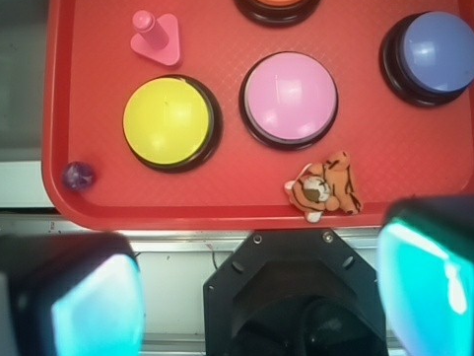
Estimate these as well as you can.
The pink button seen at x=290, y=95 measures 0.075 m across.
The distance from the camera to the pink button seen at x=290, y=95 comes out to 0.264 m.
